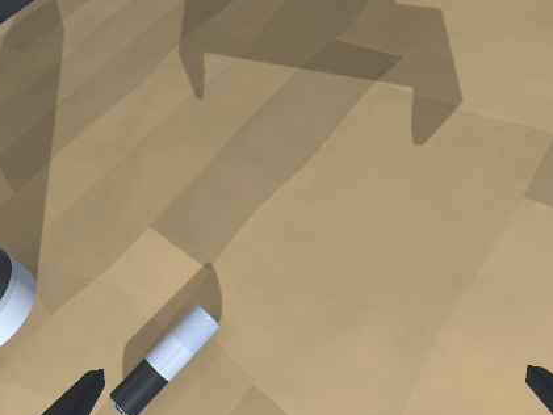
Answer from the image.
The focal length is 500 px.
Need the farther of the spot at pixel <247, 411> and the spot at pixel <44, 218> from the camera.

The spot at pixel <44, 218>.

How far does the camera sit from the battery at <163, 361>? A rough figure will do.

Approx. 20 centimeters.

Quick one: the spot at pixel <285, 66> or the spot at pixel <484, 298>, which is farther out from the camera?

The spot at pixel <285, 66>.

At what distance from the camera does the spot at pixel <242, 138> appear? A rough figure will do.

Approx. 29 centimeters.

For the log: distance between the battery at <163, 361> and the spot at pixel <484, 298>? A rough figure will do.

Approx. 13 centimeters.

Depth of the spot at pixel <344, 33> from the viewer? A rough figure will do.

Approx. 33 centimeters.

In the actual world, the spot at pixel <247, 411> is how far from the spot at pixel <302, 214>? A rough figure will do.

Approx. 9 centimeters.

